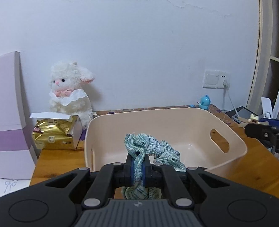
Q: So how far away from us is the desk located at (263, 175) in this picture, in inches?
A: 12.2
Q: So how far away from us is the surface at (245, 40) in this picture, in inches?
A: 25.1
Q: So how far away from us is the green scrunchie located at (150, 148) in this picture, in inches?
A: 6.0
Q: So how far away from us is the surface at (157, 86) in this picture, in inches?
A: 25.6
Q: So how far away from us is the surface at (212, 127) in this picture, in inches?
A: 14.5
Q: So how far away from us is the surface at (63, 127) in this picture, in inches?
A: 15.7
